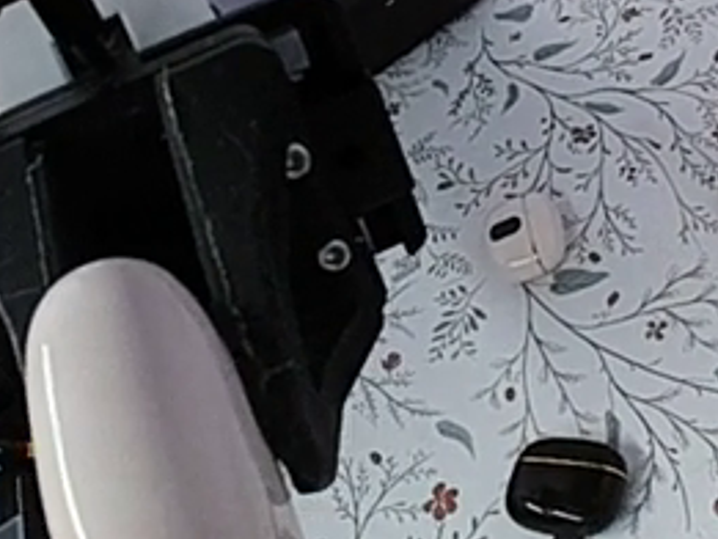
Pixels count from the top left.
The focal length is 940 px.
Check whether the point at (680,482) lies at a greater depth than the point at (287,56). Answer yes or no.
Yes.
What's the front-to-back distance from the point at (689,72) to the point at (449,34), relative to the camera (centimetres)?
15.1 centimeters.
what is distance of the point at (433,433) to the camera
I need it in centimetres.
48.2 centimeters.
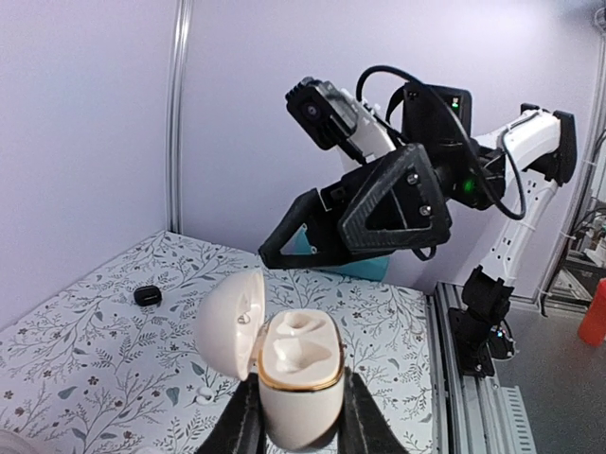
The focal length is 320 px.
Check whether the point at (76,148) lies at a greater depth than the point at (238,355). Answer yes or no.
Yes.
what is distance of the point at (160,272) to the camera
I need it in centimetres.
65.5 centimeters.
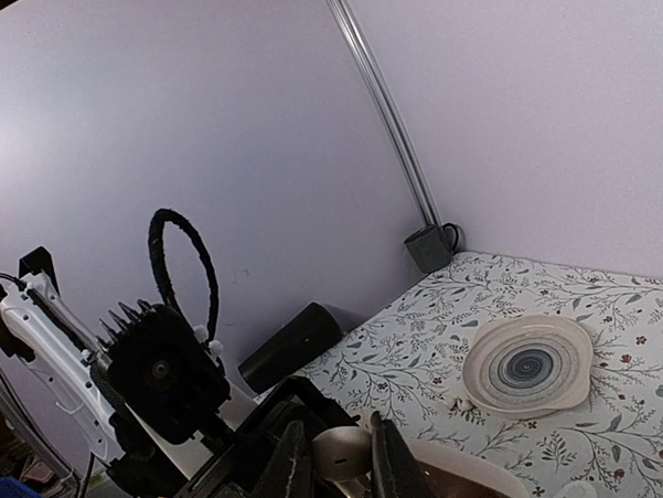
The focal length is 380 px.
Check whether the point at (501,160) lies at a greater depth than the point at (584,31). Answer yes or no.
Yes.
what is distance of the point at (311,84) to the camera
I need it in centimetres.
74.5 centimeters.
